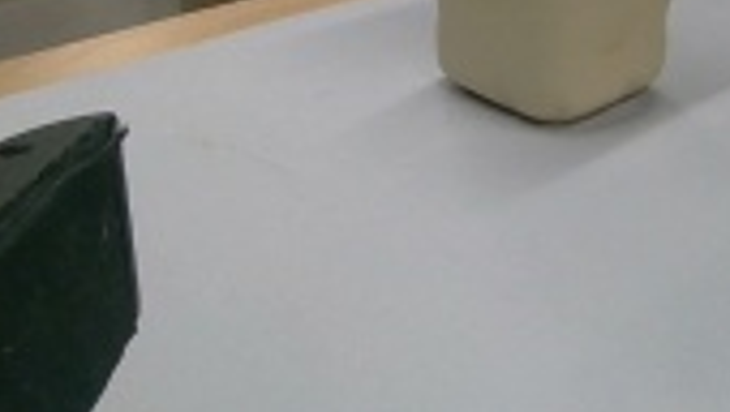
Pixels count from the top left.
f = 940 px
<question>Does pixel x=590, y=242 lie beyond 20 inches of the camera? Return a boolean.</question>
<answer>False</answer>
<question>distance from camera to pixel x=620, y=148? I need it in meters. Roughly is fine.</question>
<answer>0.35 meters</answer>
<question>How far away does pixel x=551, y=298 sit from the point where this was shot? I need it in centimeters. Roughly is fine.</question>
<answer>28 centimeters</answer>
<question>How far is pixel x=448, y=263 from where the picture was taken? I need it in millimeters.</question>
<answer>295 millimeters</answer>
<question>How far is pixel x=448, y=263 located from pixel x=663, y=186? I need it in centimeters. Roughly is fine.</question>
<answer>9 centimeters</answer>
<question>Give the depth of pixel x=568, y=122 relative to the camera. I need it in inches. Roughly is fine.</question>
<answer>15 inches</answer>
